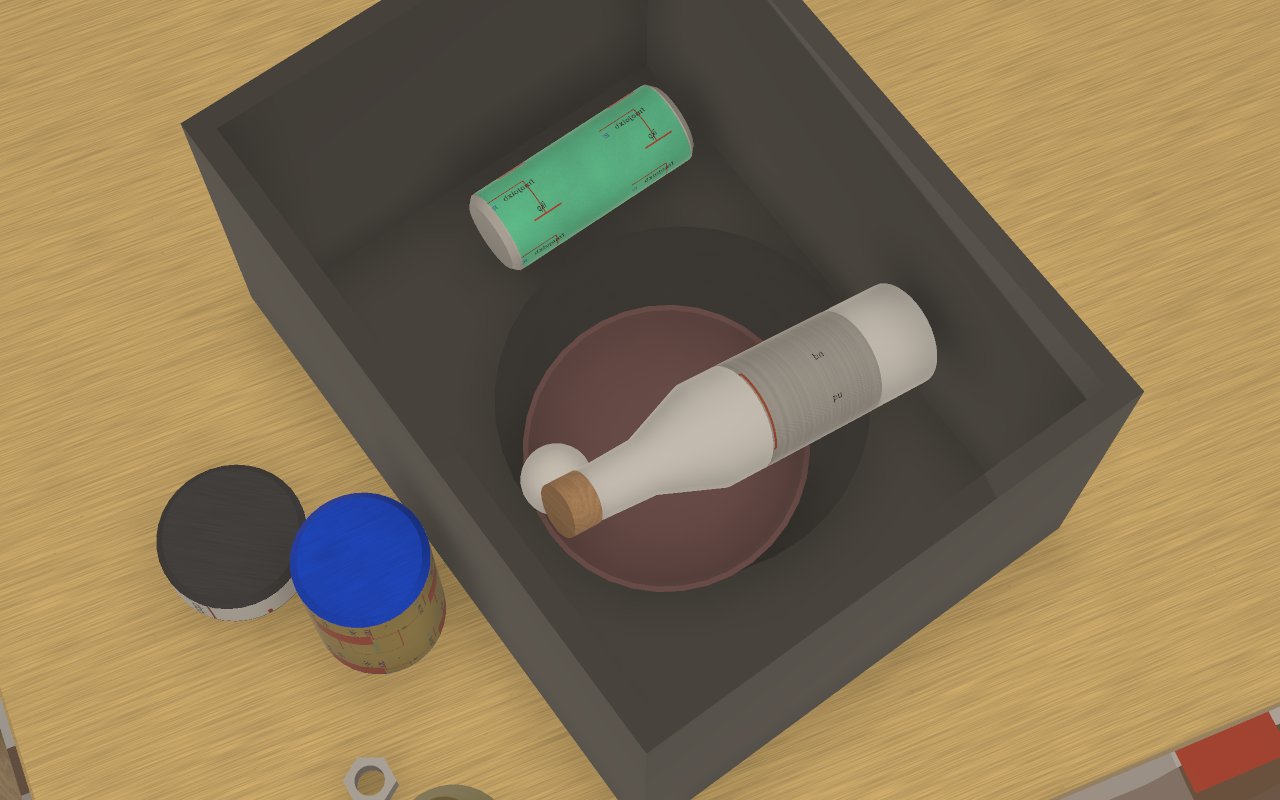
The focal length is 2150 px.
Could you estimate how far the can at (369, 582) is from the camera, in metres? 1.119 m
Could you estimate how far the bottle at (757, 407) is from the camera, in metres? 1.107 m
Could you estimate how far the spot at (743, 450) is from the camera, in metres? 1.104 m
